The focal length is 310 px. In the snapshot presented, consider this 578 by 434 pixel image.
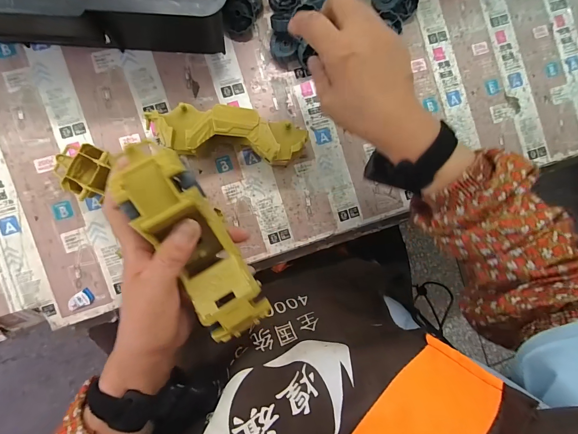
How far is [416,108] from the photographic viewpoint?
28.0 centimetres

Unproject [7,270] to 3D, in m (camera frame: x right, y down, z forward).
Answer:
(-0.319, 0.061, 0.355)

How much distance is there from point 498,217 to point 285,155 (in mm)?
217

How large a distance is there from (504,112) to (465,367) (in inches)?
14.62

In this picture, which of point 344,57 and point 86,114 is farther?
point 86,114

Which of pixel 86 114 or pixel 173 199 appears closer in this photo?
pixel 173 199

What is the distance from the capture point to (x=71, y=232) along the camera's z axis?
1.195 ft

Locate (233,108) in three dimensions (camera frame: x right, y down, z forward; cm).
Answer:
(-5.8, -11.4, 33.4)

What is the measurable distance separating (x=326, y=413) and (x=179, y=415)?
17.3cm

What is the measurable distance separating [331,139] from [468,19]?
25.3 centimetres

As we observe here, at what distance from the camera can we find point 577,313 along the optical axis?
240 millimetres

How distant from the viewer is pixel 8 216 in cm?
35.8

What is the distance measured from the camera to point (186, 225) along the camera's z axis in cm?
23.7

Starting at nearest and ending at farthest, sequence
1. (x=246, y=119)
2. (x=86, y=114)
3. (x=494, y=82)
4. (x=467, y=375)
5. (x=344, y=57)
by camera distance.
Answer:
1. (x=467, y=375)
2. (x=344, y=57)
3. (x=246, y=119)
4. (x=86, y=114)
5. (x=494, y=82)

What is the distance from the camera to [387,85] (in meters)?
0.268

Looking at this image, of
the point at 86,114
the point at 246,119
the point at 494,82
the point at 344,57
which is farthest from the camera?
the point at 494,82

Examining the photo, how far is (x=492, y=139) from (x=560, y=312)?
0.257m

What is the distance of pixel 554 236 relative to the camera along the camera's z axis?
264 mm

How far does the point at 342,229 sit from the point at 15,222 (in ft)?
1.256

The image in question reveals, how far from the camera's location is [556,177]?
3.343 feet

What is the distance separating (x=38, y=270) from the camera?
36.0 cm

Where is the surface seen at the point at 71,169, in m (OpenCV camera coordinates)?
(-0.230, -0.050, 0.334)

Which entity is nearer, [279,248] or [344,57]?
[344,57]
